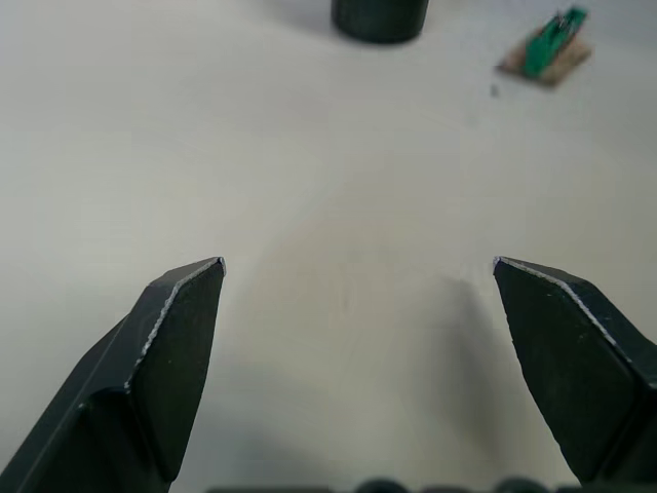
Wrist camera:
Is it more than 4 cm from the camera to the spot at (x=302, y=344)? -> yep
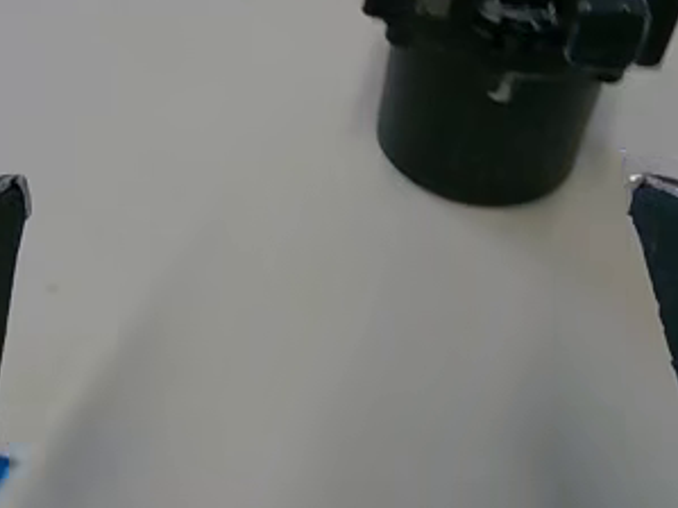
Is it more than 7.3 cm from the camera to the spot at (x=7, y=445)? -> yep
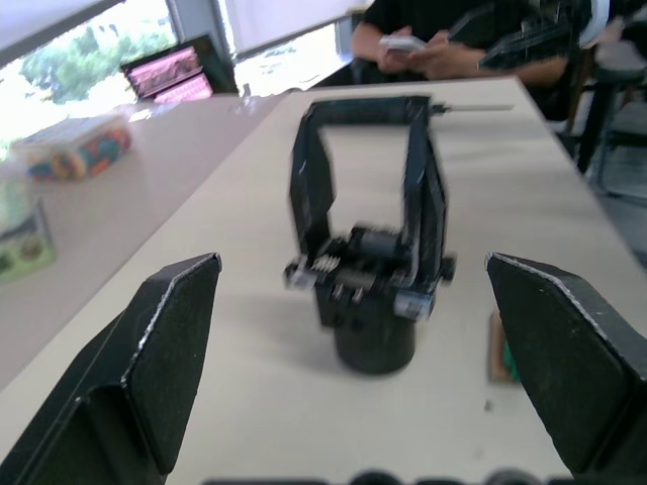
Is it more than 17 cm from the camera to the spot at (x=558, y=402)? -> nope
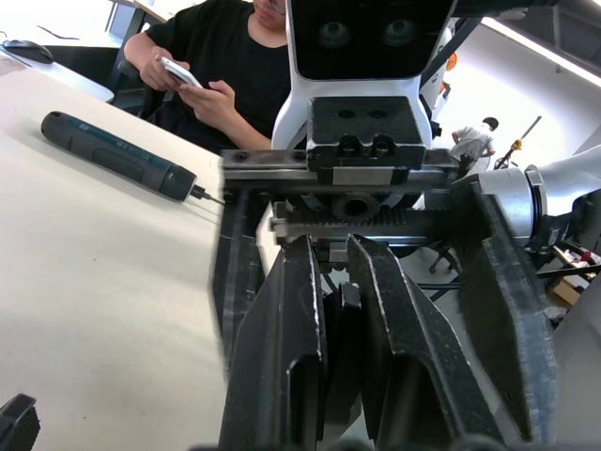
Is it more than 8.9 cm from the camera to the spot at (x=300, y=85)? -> yep
